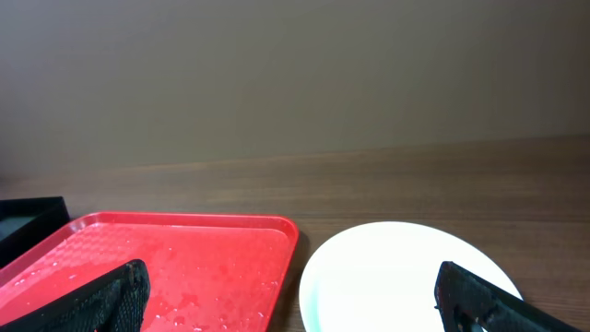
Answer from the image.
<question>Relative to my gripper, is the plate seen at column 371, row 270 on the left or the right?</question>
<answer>Right, no doubt.</answer>
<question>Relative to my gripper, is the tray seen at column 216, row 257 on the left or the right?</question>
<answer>Left, no doubt.</answer>
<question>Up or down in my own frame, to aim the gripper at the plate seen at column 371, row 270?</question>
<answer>Move down.</answer>
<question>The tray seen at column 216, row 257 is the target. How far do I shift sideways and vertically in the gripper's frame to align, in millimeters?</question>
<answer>It's 99 millimeters to the left and 197 millimeters down.</answer>
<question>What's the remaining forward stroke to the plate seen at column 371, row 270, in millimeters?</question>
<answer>171 millimeters ahead.</answer>
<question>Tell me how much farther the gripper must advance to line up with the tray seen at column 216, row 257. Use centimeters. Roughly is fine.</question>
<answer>Close to 23 centimeters.</answer>
